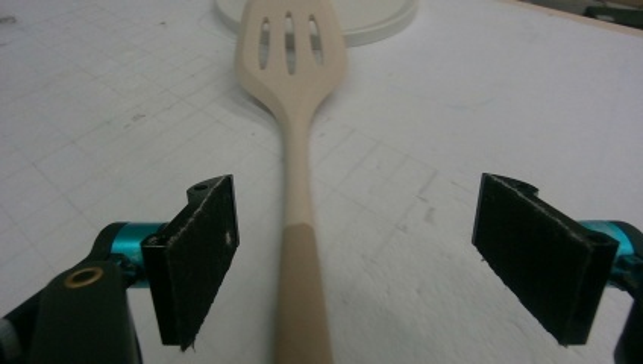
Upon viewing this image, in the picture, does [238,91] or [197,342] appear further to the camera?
[238,91]

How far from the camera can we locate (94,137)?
0.21 meters

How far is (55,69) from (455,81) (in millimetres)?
318

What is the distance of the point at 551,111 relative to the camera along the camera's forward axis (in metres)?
0.23

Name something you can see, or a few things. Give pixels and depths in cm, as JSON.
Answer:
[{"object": "spatula", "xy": [297, 182], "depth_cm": 18.3}]

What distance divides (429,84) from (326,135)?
96 millimetres

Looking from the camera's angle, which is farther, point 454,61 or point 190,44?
point 190,44

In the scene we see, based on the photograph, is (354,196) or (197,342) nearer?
(197,342)

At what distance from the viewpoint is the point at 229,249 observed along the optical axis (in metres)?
0.10

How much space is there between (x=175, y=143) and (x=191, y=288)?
0.16 meters

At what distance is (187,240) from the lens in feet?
0.23

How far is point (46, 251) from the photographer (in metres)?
0.16

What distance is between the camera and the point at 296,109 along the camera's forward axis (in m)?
0.21

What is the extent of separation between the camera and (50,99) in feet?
0.78

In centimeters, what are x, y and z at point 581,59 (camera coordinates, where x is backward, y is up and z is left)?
(-26.7, 9.9, -21.3)

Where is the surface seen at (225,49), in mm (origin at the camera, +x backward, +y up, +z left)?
(-282, 114, 82)

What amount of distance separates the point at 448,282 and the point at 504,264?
2.54 inches

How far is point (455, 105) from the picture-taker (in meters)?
0.23
